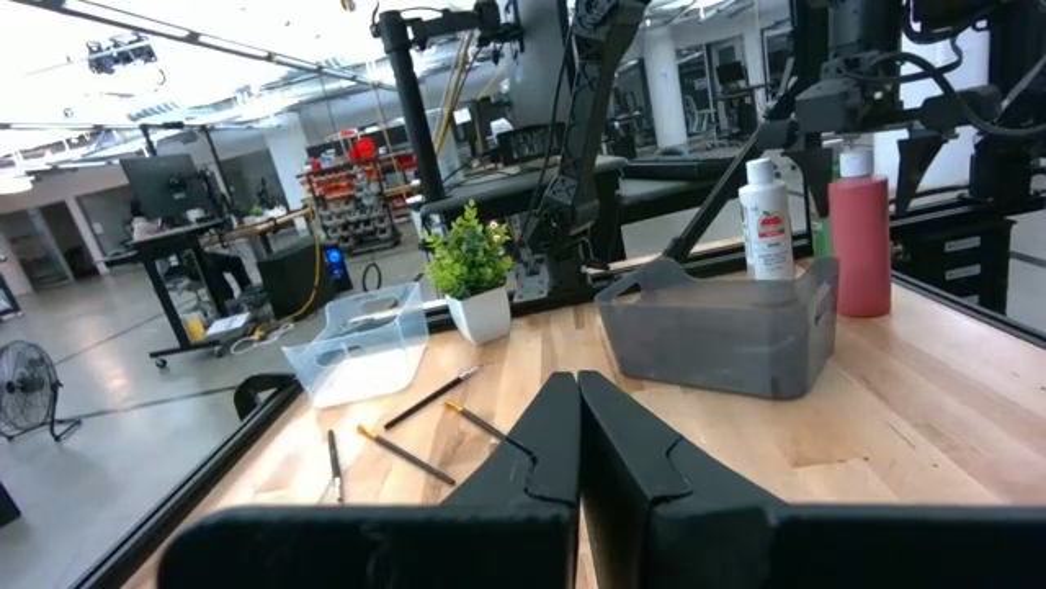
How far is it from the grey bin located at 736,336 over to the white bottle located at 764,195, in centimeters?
roughly 14.0cm
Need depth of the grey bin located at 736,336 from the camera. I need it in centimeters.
roughly 43.9cm
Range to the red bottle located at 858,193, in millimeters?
roughly 490mm
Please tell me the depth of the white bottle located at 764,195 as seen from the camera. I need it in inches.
roughly 19.0in
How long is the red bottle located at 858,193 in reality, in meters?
roughly 0.164m
